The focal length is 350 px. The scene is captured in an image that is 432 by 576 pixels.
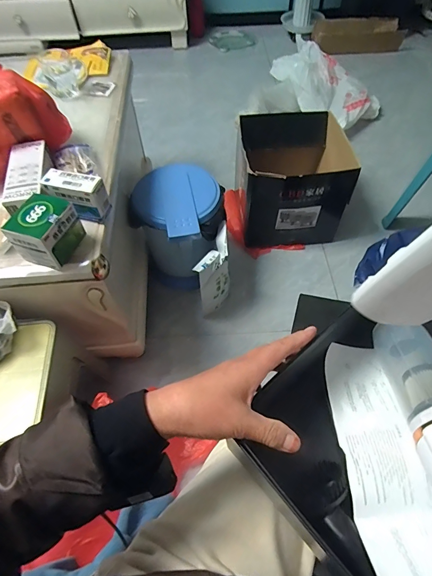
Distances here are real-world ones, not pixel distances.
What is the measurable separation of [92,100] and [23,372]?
71.6cm

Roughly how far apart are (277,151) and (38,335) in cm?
99.5

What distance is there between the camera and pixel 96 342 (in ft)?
2.90

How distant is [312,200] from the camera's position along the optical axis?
1041mm

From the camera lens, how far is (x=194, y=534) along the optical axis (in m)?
0.39

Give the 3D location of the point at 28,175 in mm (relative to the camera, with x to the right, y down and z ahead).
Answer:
(-336, -201, 636)

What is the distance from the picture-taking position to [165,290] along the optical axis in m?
1.09

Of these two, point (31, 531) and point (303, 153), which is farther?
point (303, 153)

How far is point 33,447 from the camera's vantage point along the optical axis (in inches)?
11.66

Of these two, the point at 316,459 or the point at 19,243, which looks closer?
the point at 316,459

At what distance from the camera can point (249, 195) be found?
104.4 centimetres

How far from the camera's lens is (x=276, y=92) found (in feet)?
5.17

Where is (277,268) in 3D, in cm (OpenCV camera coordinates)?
(19.7, -6.4, 113.7)

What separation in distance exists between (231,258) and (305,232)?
10.02 inches

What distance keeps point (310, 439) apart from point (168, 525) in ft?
0.64

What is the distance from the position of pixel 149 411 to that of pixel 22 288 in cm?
47.2

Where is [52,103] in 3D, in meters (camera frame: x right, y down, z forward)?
(-0.324, -0.366, 0.701)

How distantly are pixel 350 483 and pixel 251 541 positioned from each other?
0.416 ft

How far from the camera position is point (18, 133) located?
67.0 cm

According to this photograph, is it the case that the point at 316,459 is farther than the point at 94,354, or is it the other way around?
the point at 94,354

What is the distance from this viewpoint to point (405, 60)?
199.1cm

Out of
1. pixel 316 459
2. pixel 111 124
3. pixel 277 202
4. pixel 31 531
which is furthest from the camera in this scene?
pixel 277 202

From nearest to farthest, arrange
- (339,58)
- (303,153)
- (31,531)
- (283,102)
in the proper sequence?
(31,531), (303,153), (283,102), (339,58)
